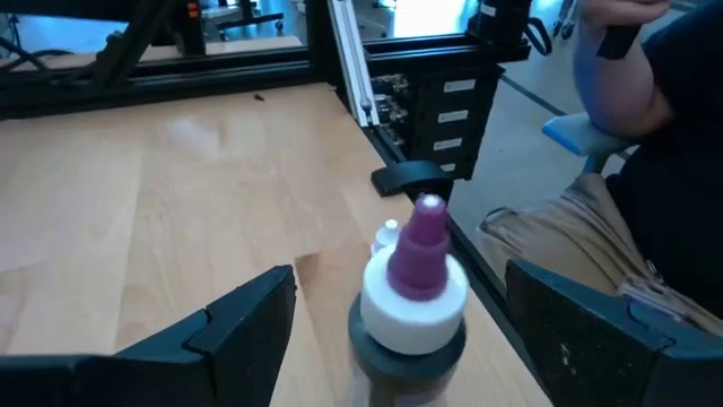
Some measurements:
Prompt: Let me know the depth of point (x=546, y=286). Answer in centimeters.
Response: About 8.6 centimeters from the camera.

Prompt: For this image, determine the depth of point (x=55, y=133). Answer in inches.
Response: That's 12.7 inches.

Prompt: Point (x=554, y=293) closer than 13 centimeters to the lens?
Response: yes

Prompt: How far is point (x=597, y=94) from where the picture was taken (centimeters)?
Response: About 46.7 centimeters from the camera.

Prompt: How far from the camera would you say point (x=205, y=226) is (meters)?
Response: Looks like 0.239 meters.

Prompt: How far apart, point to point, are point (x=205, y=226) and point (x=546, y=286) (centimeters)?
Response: Roughly 21.2 centimeters in a straight line.

